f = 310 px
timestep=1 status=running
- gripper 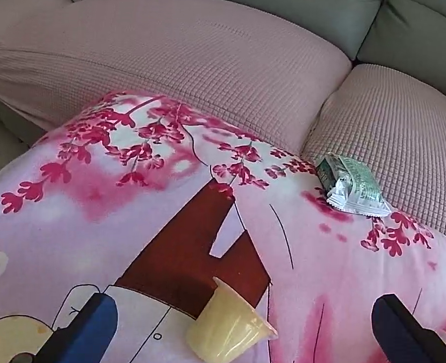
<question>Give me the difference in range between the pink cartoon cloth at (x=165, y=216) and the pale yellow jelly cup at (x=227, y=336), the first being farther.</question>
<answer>7.6 centimeters</answer>
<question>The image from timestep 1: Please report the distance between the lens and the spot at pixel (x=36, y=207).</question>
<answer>19.6 centimeters</answer>
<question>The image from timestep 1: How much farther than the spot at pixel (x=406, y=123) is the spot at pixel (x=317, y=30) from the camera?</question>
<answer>30.8 centimeters</answer>
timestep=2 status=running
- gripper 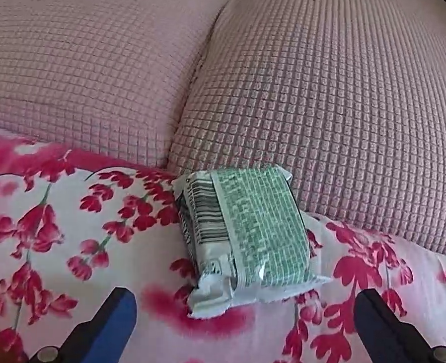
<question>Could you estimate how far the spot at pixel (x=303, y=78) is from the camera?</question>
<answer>21.6 centimeters</answer>
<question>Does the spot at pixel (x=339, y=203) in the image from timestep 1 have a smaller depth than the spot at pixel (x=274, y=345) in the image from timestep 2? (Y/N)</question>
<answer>N</answer>
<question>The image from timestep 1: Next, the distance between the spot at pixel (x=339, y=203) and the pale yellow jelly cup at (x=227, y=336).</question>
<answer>16.3 centimeters</answer>
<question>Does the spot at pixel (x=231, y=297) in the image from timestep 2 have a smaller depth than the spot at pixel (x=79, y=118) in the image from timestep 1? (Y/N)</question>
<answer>Y</answer>
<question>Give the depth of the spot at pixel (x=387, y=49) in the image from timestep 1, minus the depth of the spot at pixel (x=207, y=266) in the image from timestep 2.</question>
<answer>56.0 centimeters</answer>
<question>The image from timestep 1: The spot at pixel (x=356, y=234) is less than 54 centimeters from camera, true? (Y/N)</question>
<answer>Y</answer>
